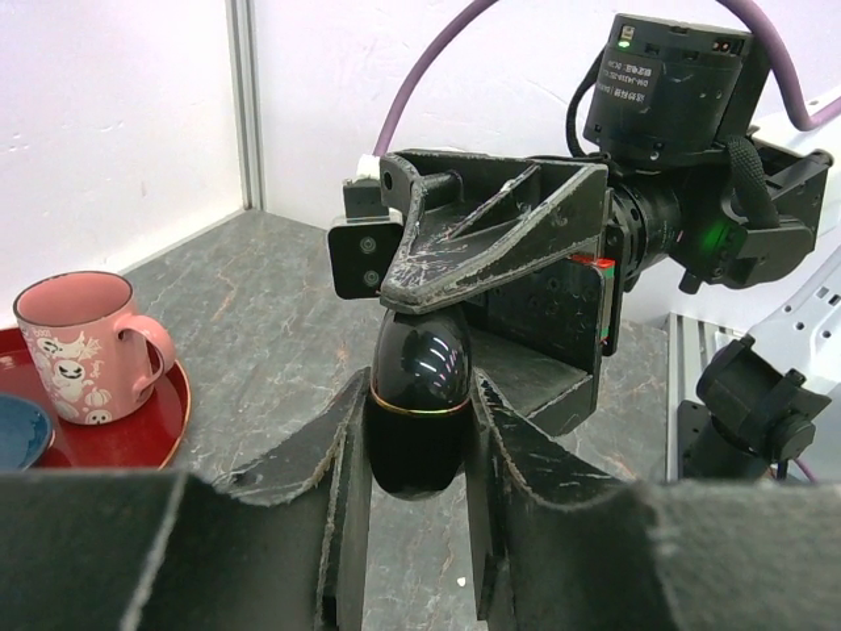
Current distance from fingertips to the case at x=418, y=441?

Approximately 1.4 inches.

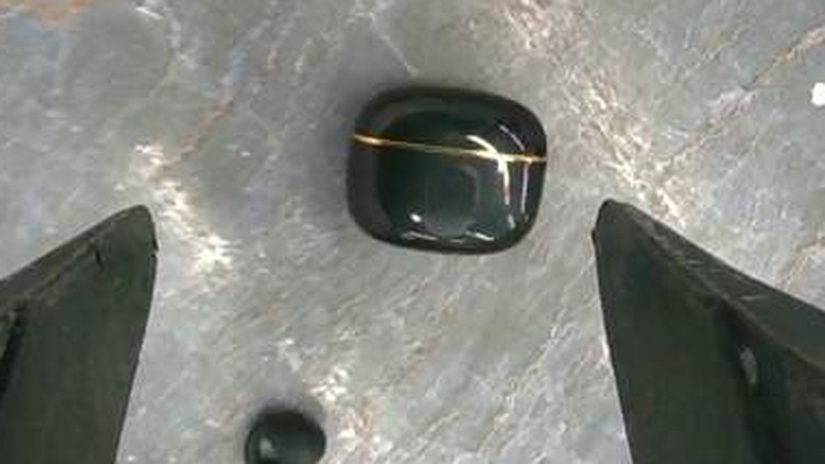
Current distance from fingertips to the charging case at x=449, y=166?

Approximately 2.9 inches.

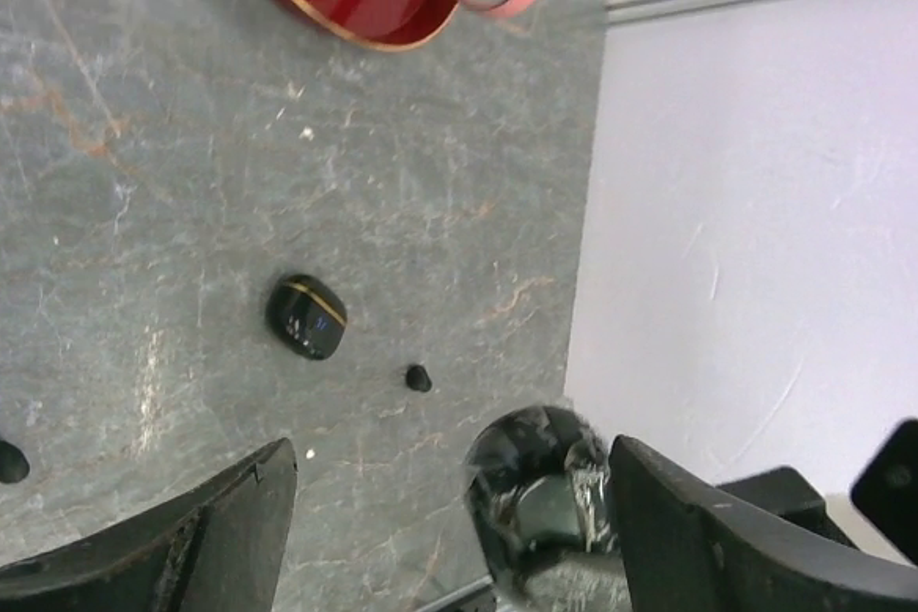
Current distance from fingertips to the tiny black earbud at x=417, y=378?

Approximately 13.7 inches.

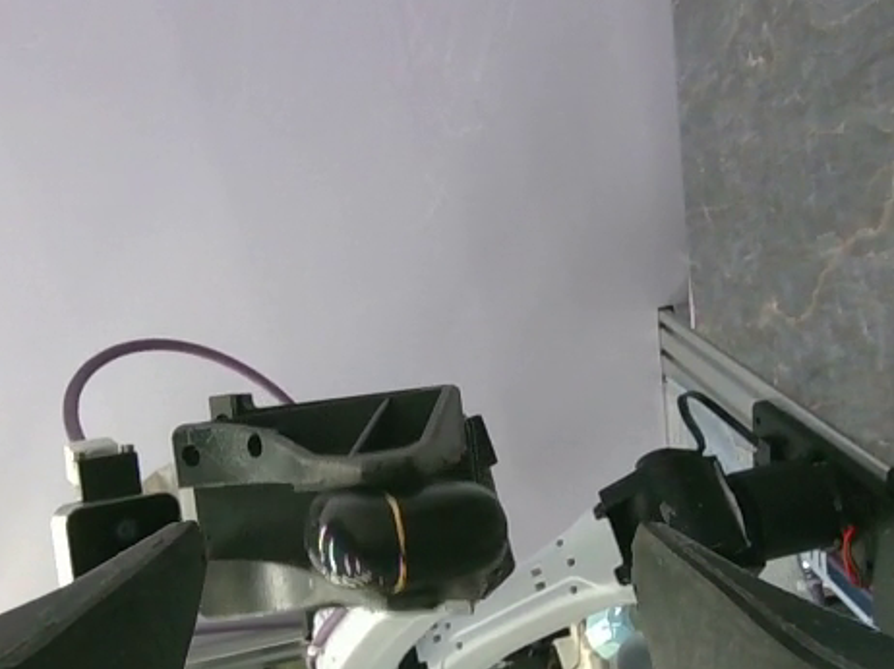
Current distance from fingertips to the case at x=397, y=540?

Approximately 0.5 inches.

